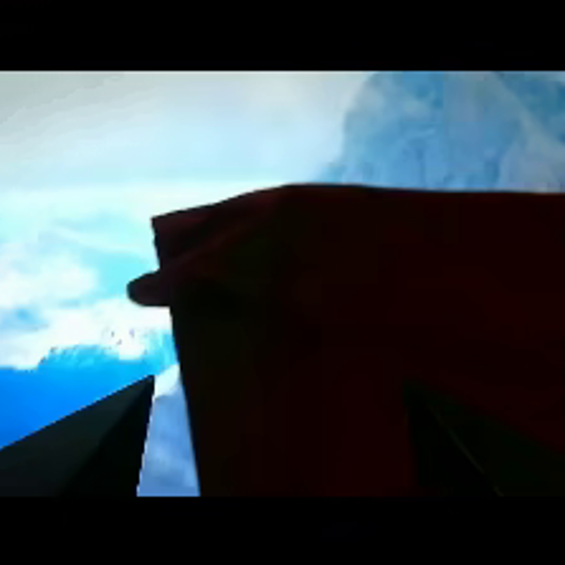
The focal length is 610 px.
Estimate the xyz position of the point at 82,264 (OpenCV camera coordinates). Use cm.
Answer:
(-13.2, -1.2, 39.6)

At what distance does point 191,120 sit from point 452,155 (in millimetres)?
179

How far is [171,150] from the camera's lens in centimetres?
42.0

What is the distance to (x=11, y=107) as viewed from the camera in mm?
436

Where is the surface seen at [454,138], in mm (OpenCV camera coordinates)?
(114, -95, 408)

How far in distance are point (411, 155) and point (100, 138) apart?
215 millimetres

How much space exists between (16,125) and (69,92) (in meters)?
0.04

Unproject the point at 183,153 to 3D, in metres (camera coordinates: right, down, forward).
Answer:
(-0.068, -0.089, 0.419)

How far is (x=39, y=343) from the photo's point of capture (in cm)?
38.3

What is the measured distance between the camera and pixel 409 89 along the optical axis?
421 millimetres

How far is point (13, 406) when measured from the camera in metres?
0.37

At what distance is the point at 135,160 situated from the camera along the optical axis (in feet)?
1.38

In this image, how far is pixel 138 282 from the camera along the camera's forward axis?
0.39 meters

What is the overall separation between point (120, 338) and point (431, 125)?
24.7 centimetres

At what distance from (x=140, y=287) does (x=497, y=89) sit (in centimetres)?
27.3

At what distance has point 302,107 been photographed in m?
0.42

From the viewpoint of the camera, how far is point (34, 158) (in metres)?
0.42

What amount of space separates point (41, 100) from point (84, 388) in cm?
21.4
